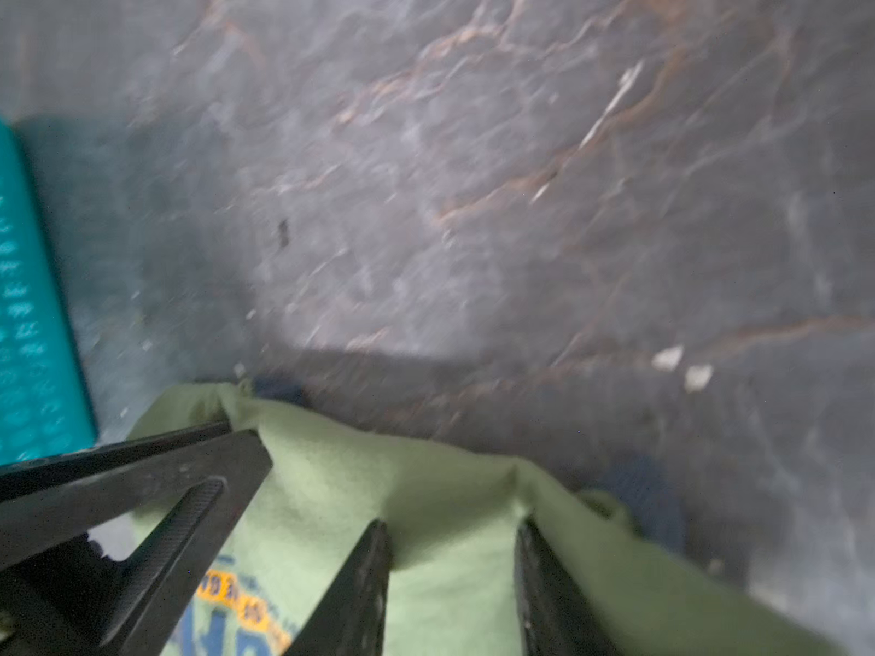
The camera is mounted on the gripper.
Sideways distance, fingertips to the teal basket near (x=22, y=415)? Give it in mm. Digits only. Count right as positive.
=> -229
Teleop check — nudging the hand 14 millimeters forward, would it still be short of the green cloth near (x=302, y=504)? (yes/no)
=> yes
how far is the teal basket in front of gripper along the direction its pointing
Give it in mm. Digits only.
=> 96
Is the green cloth left or right of the gripper, and by how much? Give it in mm. Digits only. Count right as positive.
=> -51
